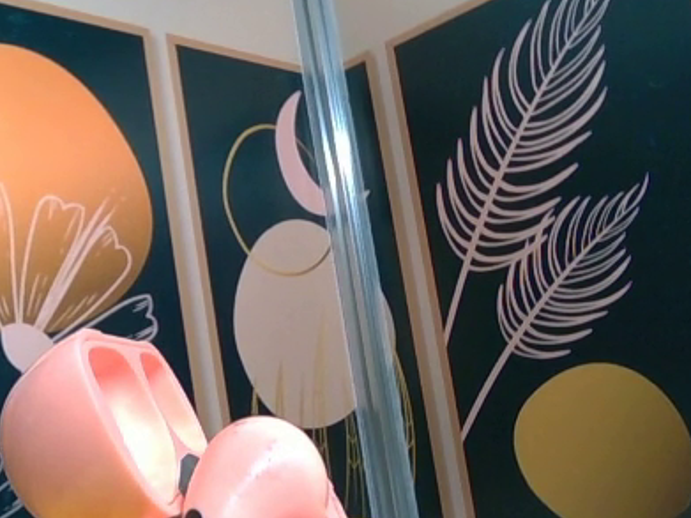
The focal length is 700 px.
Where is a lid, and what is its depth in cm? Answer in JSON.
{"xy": [89, 437], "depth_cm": 7.8}
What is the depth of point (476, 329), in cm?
80.0
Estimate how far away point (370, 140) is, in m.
0.88
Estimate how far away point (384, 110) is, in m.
0.86
